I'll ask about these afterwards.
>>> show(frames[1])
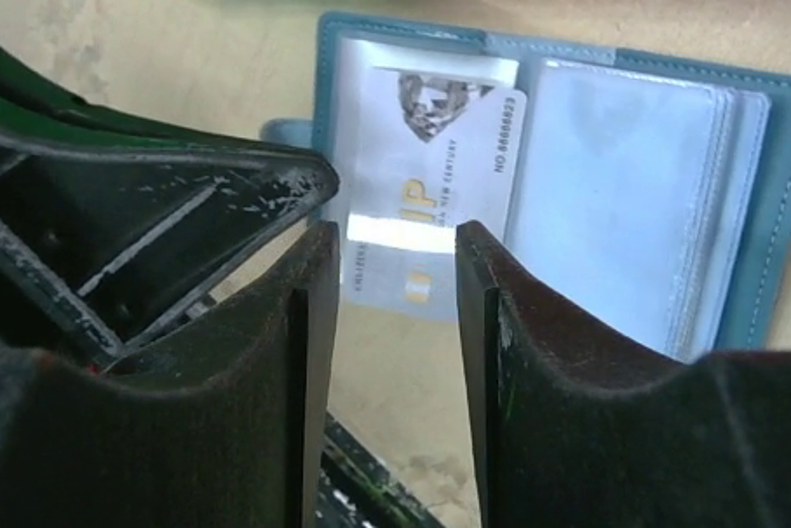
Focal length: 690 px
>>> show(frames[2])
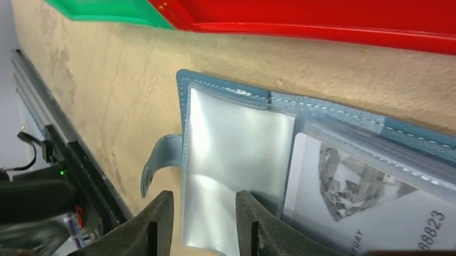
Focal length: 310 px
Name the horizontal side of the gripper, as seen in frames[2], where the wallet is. right
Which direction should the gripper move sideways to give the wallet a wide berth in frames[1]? left
